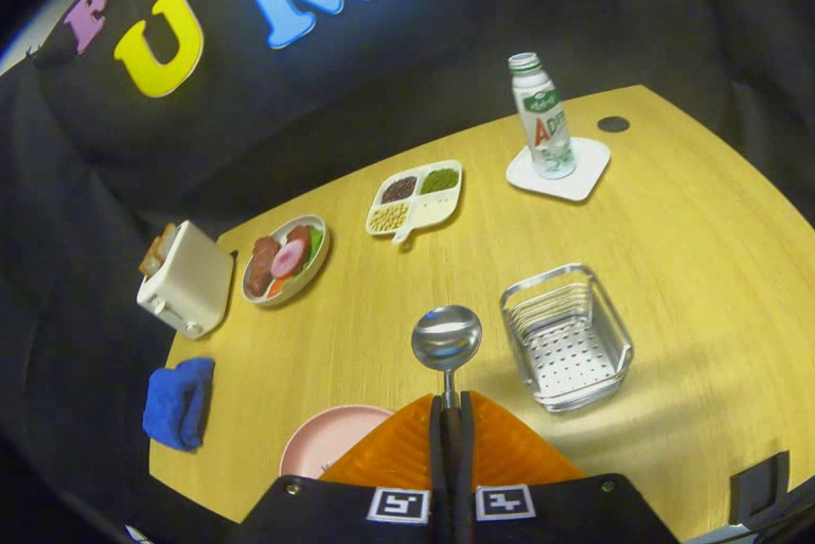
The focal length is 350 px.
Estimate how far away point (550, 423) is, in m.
0.24
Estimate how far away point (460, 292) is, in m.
0.38
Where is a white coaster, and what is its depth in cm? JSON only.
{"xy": [577, 182], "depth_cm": 42.1}
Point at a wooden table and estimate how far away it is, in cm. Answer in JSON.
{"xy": [721, 290], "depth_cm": 24.7}
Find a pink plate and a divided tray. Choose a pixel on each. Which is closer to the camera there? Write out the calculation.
Pink plate: at (329, 438), depth ≈ 28.8 cm
Divided tray: at (415, 197), depth ≈ 52.2 cm
Comparison: 28.8 < 52.2
Closer: pink plate
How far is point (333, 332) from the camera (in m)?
0.41
